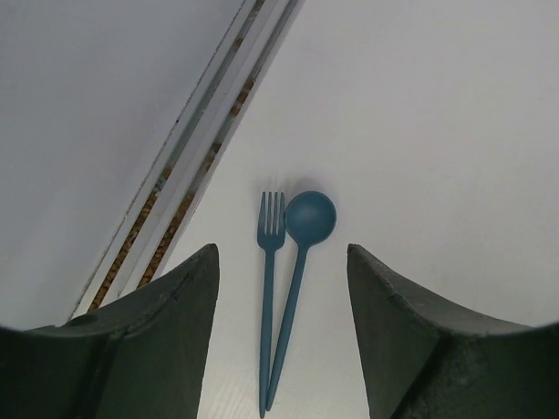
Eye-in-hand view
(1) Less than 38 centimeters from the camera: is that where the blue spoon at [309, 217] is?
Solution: yes
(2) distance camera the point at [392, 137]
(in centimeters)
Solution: 31.1 centimeters
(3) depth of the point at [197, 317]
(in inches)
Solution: 4.4 inches
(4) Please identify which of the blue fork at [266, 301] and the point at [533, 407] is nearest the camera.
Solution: the point at [533, 407]
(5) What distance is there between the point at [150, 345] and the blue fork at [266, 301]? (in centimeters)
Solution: 21.7 centimeters
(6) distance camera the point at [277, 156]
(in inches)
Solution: 12.1 inches
